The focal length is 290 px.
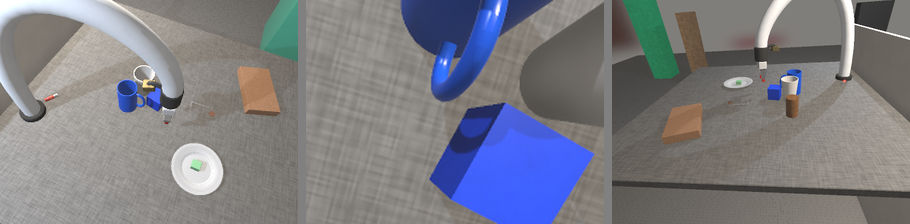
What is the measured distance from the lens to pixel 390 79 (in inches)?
7.99

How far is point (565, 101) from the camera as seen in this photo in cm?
18.1

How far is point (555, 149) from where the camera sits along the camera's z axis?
0.17 meters

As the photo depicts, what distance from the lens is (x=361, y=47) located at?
0.20 meters

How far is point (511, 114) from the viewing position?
164 mm

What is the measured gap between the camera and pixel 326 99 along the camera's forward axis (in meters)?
0.19

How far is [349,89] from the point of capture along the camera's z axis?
194mm

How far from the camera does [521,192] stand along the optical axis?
0.16m
